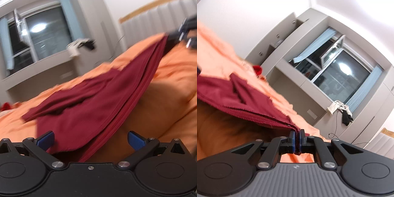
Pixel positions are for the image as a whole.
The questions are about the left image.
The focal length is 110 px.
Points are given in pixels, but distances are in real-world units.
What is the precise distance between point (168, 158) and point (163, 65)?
0.527m

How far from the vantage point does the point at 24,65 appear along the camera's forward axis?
2.258 meters

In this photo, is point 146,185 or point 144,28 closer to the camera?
point 146,185

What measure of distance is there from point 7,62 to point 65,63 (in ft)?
4.369

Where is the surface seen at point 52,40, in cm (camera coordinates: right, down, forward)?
(-115.2, -150.2, 248.4)

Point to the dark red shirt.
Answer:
[90,106]

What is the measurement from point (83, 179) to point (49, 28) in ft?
10.658

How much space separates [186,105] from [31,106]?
2.264 ft

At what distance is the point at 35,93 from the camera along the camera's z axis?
2272 millimetres

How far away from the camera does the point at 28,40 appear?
2.072 metres

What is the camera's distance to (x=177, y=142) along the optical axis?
0.258 feet

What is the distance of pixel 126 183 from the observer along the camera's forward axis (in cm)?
4.7

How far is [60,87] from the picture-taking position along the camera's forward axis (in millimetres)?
774

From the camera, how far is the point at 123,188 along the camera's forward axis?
0.043 metres

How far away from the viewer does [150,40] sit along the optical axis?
682 mm

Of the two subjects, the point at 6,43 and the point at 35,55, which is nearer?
the point at 6,43

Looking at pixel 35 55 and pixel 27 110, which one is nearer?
pixel 27 110

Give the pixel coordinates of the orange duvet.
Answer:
(180, 85)

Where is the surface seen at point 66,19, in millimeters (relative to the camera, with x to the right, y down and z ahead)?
(-843, -2178, 2473)
